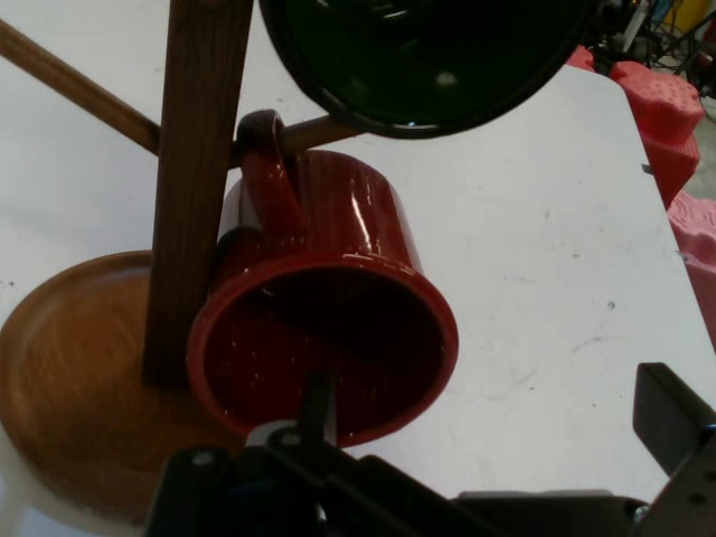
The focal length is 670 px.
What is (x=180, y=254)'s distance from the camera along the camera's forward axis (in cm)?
25.8

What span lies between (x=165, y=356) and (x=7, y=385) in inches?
2.78

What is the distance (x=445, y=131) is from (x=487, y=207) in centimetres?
33.3

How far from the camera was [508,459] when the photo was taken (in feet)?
1.143

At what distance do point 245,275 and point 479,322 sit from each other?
0.738ft

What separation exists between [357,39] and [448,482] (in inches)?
8.74

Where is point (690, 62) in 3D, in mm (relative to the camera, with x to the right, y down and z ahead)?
(1143, -710, 2352)

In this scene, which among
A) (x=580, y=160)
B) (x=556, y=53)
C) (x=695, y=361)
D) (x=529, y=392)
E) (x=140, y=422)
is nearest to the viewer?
(x=556, y=53)

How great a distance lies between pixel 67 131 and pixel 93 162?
0.122 ft

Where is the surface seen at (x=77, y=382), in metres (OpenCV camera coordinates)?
(-0.128, 0.052, 0.311)

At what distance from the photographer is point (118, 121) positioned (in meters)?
0.229

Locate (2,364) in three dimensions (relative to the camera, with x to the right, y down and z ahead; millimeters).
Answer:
(-160, 44, 308)

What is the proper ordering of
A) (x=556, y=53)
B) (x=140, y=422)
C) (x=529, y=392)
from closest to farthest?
(x=556, y=53) < (x=140, y=422) < (x=529, y=392)

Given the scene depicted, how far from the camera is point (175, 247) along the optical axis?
25.6cm

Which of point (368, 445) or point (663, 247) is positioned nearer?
point (368, 445)

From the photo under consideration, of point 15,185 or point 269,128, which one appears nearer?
point 269,128

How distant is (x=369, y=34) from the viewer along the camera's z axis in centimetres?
19.4

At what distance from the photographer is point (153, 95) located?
1.699 ft

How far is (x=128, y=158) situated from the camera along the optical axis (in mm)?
453

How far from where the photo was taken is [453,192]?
20.50 inches

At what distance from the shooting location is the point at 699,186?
1.958 meters

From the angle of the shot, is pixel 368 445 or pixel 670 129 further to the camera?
pixel 670 129

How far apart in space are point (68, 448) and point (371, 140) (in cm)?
34.5
